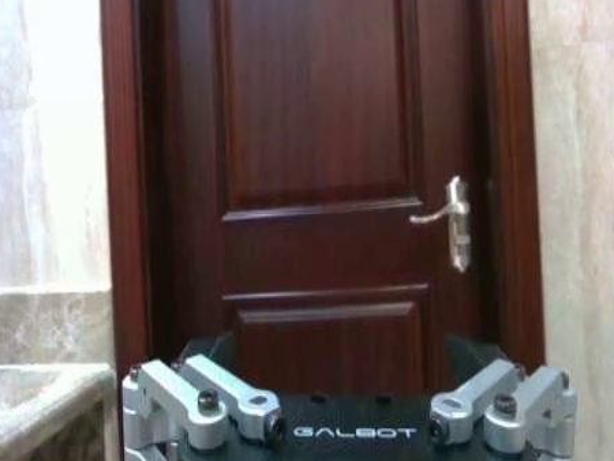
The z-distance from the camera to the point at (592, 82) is 76 centimeters.
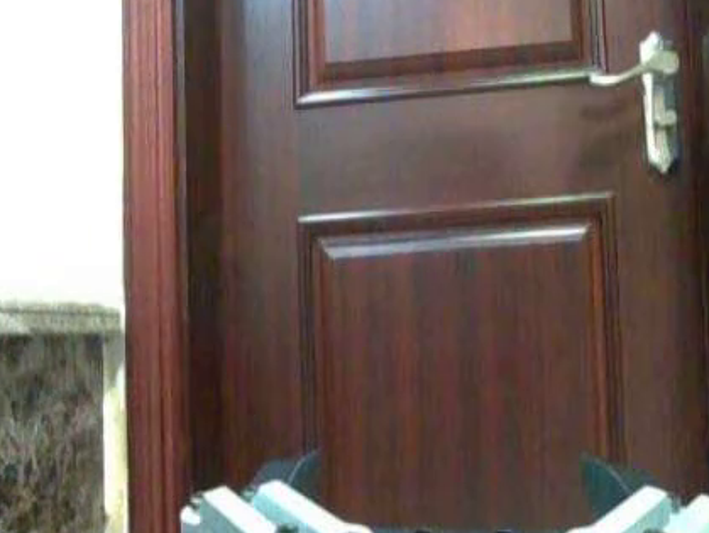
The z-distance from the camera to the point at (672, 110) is 68 centimeters.
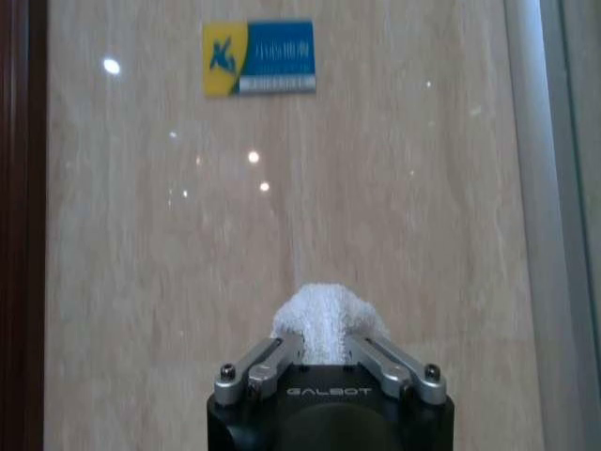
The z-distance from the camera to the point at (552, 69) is 31 centimeters.
